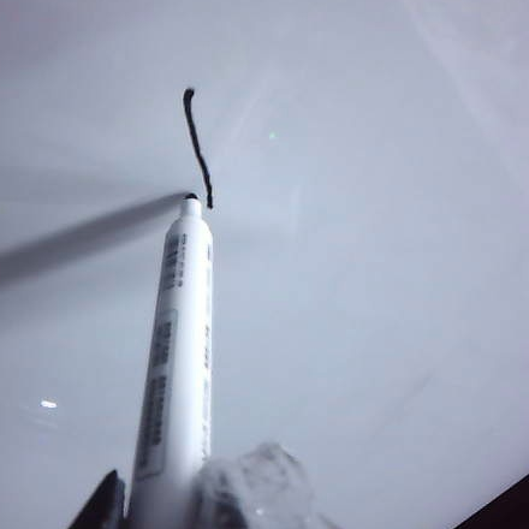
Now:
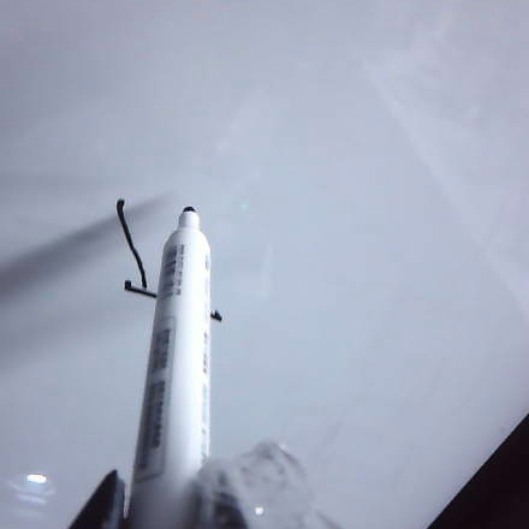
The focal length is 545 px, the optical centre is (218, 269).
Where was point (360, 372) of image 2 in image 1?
[464, 320]
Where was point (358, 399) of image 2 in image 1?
[455, 352]
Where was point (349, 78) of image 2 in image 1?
out of view
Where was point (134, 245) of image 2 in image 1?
[202, 151]
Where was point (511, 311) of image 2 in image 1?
out of view
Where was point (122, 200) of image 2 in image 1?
[192, 86]
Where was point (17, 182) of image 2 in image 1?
[54, 57]
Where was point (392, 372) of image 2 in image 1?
[505, 321]
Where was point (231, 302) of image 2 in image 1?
[318, 229]
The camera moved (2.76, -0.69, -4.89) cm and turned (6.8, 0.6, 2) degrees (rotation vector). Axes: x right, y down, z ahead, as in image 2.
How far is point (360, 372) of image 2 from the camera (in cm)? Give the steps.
Match in image 1: (464, 320)
Lens distortion: small
Without the rotation = (464, 320) rotated by (-6.8, -0.6, -2) degrees = (464, 377)
Shift in x = 464 − 360 = 104 px
Pixels from centre = 464 − 218 = 246 px
Depth = (focal length × move right − pixels from centre × move ahead) / shift = (545 × 2.76 − 246 × (-4.89)) / 104 = (1504.2 − (-1202.94)) / 104 = 2707.14 / 104 = 26.0 cm
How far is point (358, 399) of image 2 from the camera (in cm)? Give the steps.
Match in image 1: (455, 352)
Lens distortion: small
Without the rotation = (455, 352) rotated by (-6.8, -0.6, -2) degrees = (458, 411)
Shift in x = 458 − 358 = 100 px
Pixels from centre = 458 − 218 = 240 px
Depth = (focal length × move right − pixels from centre × move ahead) / shift = (545 × 2.76 − 240 × (-4.89)) / 100 = (1504.2 − (-1173.6)) / 100 = 2677.8 / 100 = 26.8 cm
